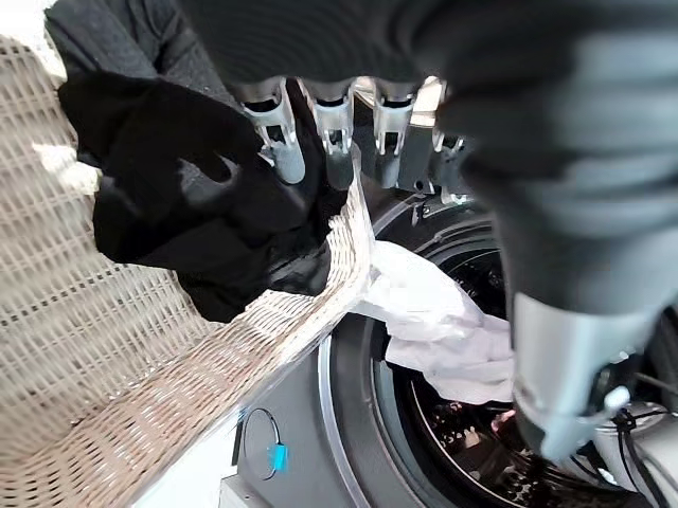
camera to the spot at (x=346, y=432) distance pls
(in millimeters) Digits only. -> 446
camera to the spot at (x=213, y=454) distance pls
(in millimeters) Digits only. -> 551
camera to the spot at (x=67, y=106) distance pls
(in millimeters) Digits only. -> 179
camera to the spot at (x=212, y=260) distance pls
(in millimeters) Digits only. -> 219
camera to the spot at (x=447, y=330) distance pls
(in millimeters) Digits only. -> 410
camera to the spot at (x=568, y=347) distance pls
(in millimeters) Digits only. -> 67
